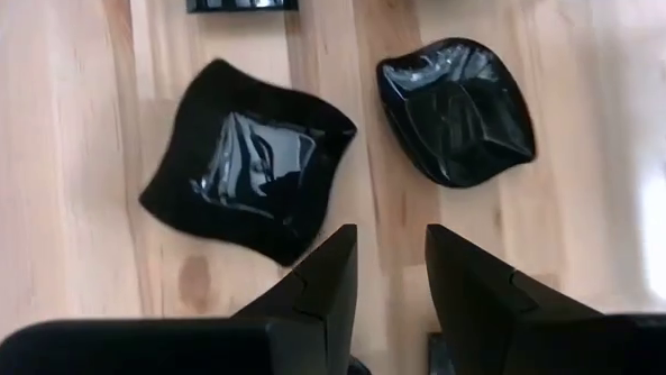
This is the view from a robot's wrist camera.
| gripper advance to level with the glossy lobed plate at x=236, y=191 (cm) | 6.8 |
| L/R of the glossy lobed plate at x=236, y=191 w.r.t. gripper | left |
